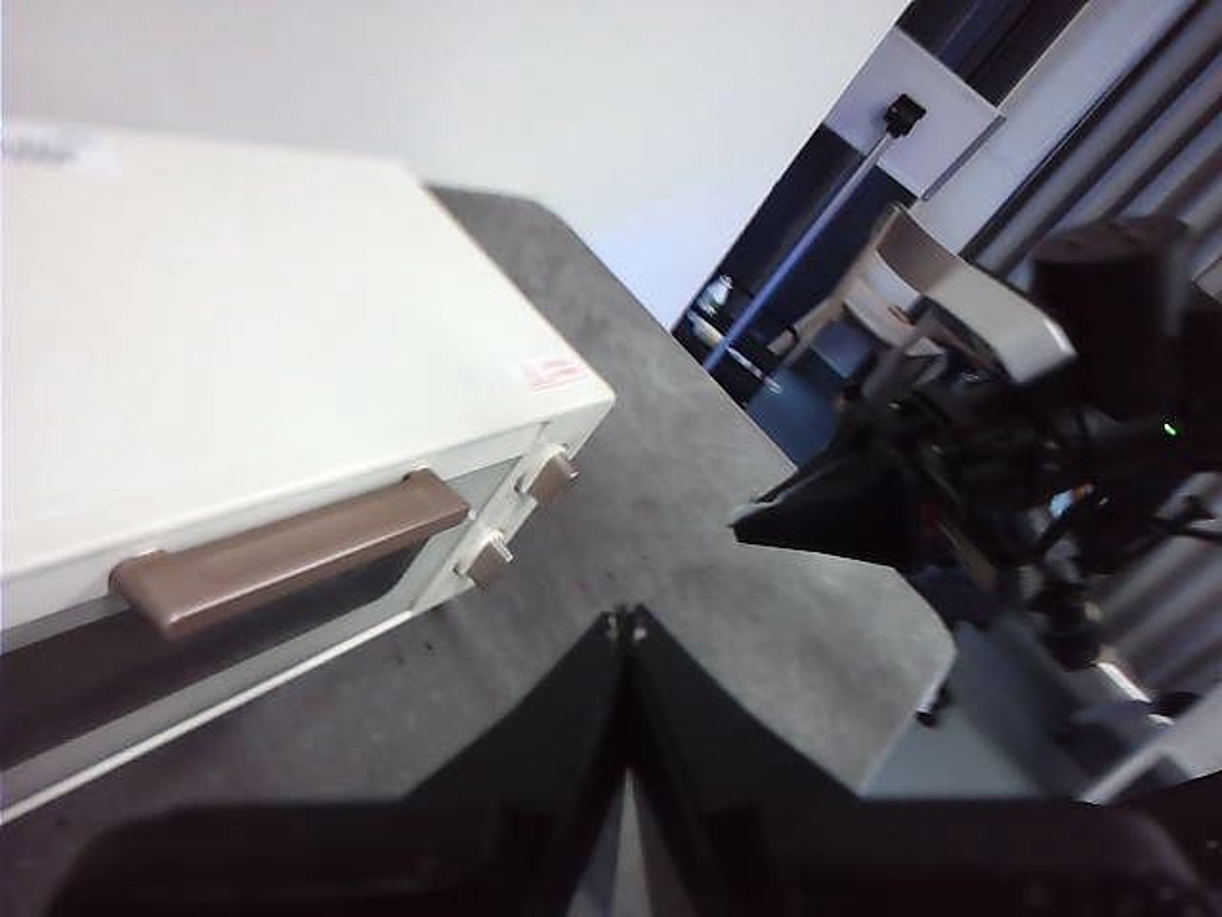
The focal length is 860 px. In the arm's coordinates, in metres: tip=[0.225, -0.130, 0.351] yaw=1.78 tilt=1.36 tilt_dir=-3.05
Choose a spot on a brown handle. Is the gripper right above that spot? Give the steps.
Brown handle: pixel (197, 587)
Spot straight below the gripper: below the picture
Offset right in the picture ~ -0.069 m
Offset up in the picture ~ 0.111 m
Picture right, in the arm's axes = (cos(yaw), sin(yaw)) = (cos(1.78), sin(1.78)) = (-0.208, 0.978)
Picture up, in the arm's axes = (-sin(yaw), cos(yaw)) = (-0.978, -0.208)
Move = offset right * picture right + offset up * picture up = -0.069 * (-0.208, 0.978) + 0.111 * (-0.978, -0.208) = (-0.094, -0.091) m
New position = tip + move = (0.225, -0.130) + (-0.094, -0.091) = (0.131, -0.221) m
Length of the move = sqrt((-0.094)**2 + (-0.091)**2) = 0.131 m
Lined up (within 0.02 m)? 0.131 >= 0.02, so no
